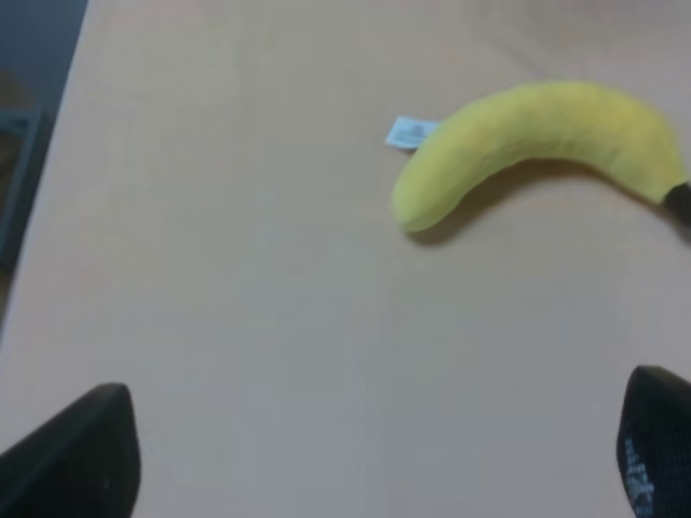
<question>How long would a straight line from the spot at x=511, y=283 to the banana at x=540, y=135 be, in centimeters? Number only.</question>
<answer>9</answer>
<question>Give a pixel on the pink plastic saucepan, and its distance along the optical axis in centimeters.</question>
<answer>not in view</answer>
<question>is there a small white tag here
Return a boolean.</question>
<answer>true</answer>
<question>distance the spot at x=373, y=146 and the spot at x=179, y=191
Use centimeters. Number only.</question>
<answer>13</answer>
<question>Say the depth of the spot at x=86, y=152. Use centimeters. Number only.</question>
<answer>44</answer>
